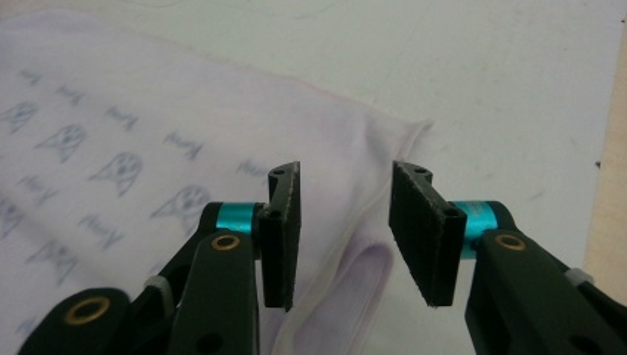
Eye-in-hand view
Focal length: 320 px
Q: Can you measure the surface at (404, 116) to the surface at (98, 194)? I need it in millimetres. Roughly is fine. Answer in a sentence.
A: From the surface at (404, 116) to the surface at (98, 194) it is 186mm.
Q: Can you measure the surface at (215, 249) to the surface at (117, 178)? I need it in millimetres. Roughly is fine. Answer in a sentence.
A: From the surface at (215, 249) to the surface at (117, 178) it is 157mm.
Q: Can you measure the surface at (130, 122) to the surface at (473, 315)? I need it in millimetres. Roughly is fine. Answer in a sentence.
A: From the surface at (130, 122) to the surface at (473, 315) it is 225mm.
Q: Which one is more distant from the lens: the surface at (98, 194) or the surface at (130, 122)? Answer in a sentence.
A: Between the surface at (98, 194) and the surface at (130, 122), the more distant from the lens is the surface at (130, 122).
Q: depth from camera for the surface at (117, 178)
I need it in millimetres. Roughly is fine. Answer in a sentence.
A: The camera sees the surface at (117, 178) at a depth of 191mm.
Q: Where along the depth axis is the surface at (473, 315), counting from the camera? I need it in millimetres. Roughly is fine. Answer in a sentence.
A: The surface at (473, 315) is at a depth of 72mm.
